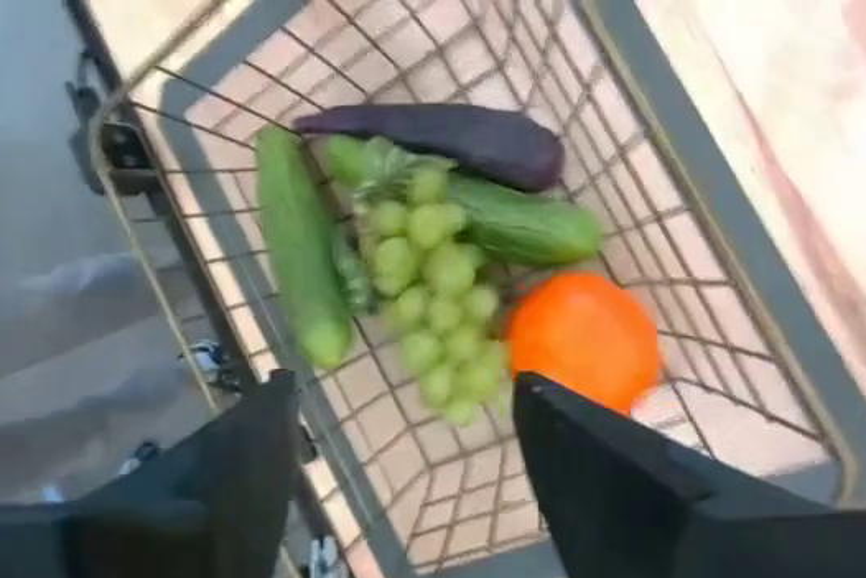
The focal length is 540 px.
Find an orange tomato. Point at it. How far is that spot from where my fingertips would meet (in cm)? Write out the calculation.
Where the fingertips would meet: pixel (417, 393), depth ≈ 10.9 cm
Orange tomato: pixel (585, 343), depth ≈ 24.4 cm
Forward = object depth − fingertip depth = 24.4 − 10.9 = 13.5 cm
Right of the fingertips ≈ 9.0 cm
Down from the fingertips ≈ 0.0 cm
Distance = √(forward² + right² + down²) = √(13.5² + 9.0² + 0.0²) = 16.2 cm
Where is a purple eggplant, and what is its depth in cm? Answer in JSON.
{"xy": [504, 149], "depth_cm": 27.6}
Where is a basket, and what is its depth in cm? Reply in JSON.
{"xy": [417, 480], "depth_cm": 35.5}
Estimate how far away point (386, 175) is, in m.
0.286
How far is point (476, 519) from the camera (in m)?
0.343
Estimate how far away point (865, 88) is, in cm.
24.4
